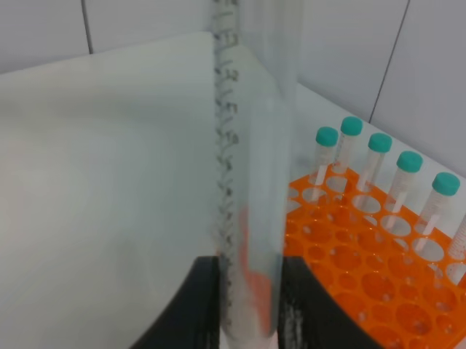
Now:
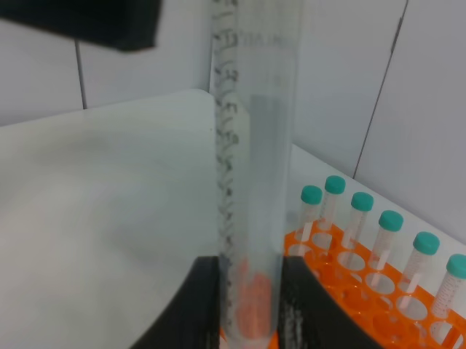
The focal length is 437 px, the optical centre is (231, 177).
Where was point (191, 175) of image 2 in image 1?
[201, 121]
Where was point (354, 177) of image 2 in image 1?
[370, 121]
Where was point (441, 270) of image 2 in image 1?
[460, 212]
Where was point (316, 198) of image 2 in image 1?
[331, 140]
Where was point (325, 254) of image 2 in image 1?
[340, 197]
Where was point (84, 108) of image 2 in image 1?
[90, 53]
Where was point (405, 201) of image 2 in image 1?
[423, 145]
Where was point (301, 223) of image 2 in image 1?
[315, 166]
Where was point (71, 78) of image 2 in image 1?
[76, 20]
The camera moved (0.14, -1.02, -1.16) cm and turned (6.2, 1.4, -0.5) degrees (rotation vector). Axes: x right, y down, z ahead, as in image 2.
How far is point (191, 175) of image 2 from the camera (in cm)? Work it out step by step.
Same point in image 1: (201, 121)
Lens distortion: small
Without the rotation = (201, 121) rotated by (-6.2, -1.4, 0.5) degrees = (191, 168)
Disparity in y = 168 − 175 = -7 px, too small to triangulate
Depth by eye ≈ 67.1 cm
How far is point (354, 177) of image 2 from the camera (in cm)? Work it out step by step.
Same point in image 1: (370, 121)
Lens distortion: small
Without the rotation = (370, 121) rotated by (-6.2, -1.4, 0.5) degrees = (358, 170)
Disparity in y = 170 − 177 = -7 px, too small to triangulate
Depth by eye ≈ 72.8 cm
